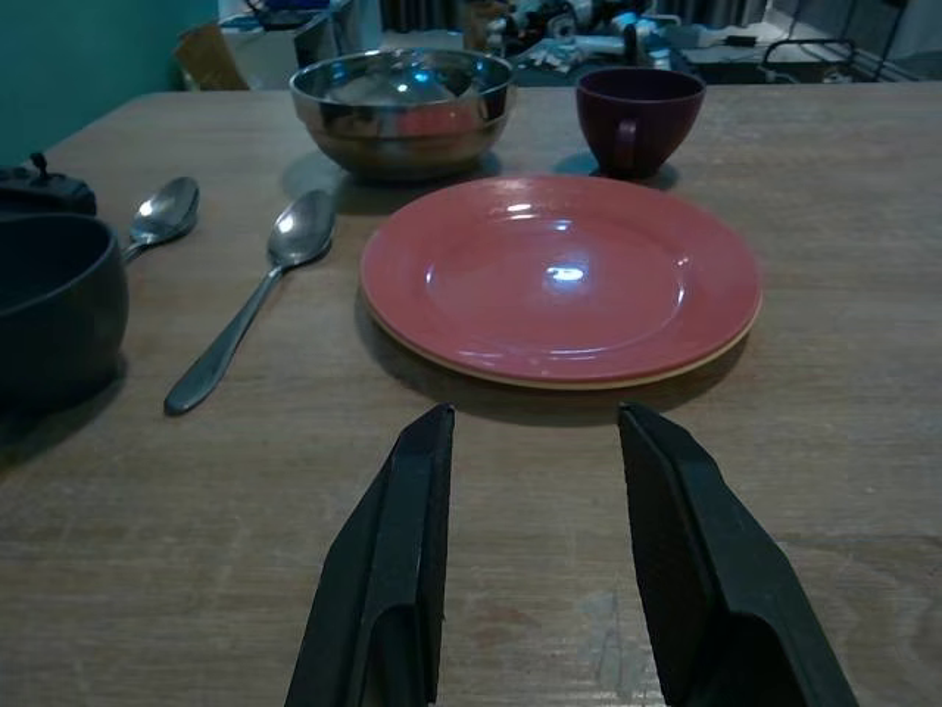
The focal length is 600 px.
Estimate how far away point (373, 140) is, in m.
0.41
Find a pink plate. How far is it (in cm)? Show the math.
Location: (524, 280)
Edge pixels: (360, 274), (760, 290)
Size in the image = √((760 − 360)² + (290 − 274)²) = 400 px
True size ≈ 19.7 cm
Depth = focal length × true size / size in the image = 600 × 19.7 / 400 = 29.6 cm
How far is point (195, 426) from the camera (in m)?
0.25
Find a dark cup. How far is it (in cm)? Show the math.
Location: (636, 111)
Edge pixels: (580, 122), (692, 122)
Size in the image = 692 − 580 = 112 px
True size ≈ 8.1 cm
Depth = focal length × true size / size in the image = 600 × 8.1 / 112 = 43.4 cm
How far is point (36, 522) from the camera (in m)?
0.21
